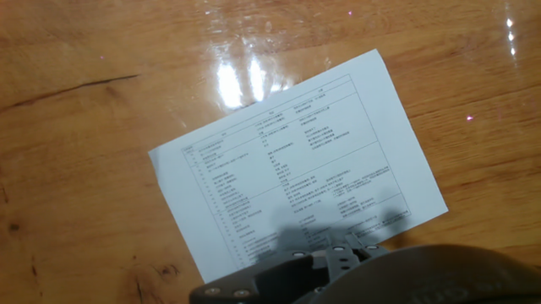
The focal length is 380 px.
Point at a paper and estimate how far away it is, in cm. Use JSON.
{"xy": [305, 167], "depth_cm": 45.4}
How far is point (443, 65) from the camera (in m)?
0.45
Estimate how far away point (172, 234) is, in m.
0.45
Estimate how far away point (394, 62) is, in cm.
45.2
